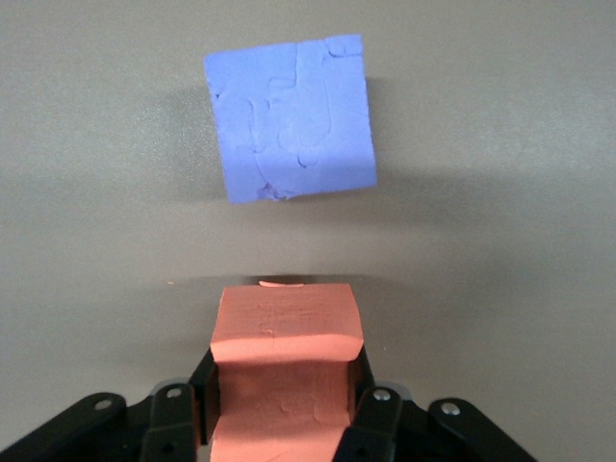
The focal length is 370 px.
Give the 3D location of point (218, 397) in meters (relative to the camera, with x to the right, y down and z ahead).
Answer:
(-0.035, 0.061, 0.139)

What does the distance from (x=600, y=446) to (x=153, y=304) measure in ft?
1.00

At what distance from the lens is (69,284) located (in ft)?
0.70

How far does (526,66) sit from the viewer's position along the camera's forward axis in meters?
0.20

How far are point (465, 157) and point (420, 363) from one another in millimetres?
128

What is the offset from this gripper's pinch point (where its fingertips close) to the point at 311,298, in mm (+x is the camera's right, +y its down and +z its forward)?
(10, -34, 4)

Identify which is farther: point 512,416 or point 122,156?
point 512,416

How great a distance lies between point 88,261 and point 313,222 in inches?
5.17

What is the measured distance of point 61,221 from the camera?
208mm

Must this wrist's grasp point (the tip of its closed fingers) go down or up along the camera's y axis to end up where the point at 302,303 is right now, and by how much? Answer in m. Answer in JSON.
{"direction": "up", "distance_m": 0.033}

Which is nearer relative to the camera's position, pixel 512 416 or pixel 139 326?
pixel 139 326

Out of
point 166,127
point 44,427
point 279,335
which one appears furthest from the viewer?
point 166,127

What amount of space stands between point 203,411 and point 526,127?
0.705ft

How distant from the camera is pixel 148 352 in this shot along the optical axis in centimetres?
22.4

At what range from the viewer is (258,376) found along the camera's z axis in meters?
0.14

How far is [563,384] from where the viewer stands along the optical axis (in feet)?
0.78

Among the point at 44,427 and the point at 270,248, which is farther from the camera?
the point at 270,248

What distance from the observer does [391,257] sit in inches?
8.63

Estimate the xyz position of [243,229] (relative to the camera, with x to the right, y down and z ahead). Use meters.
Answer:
(-0.038, -0.003, 0.213)

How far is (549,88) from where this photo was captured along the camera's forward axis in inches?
8.07

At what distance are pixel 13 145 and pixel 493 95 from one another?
26.3 centimetres

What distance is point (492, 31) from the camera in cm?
19.9

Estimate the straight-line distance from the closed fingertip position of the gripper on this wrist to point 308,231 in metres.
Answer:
0.08

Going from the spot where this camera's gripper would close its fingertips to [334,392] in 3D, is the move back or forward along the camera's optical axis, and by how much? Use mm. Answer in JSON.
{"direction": "back", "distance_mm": 25}

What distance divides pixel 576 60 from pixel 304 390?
0.731 ft

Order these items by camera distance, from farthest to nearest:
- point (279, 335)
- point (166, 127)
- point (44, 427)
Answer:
1. point (166, 127)
2. point (279, 335)
3. point (44, 427)

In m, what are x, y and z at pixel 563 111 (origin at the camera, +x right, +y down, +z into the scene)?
(0.142, -0.070, 0.208)
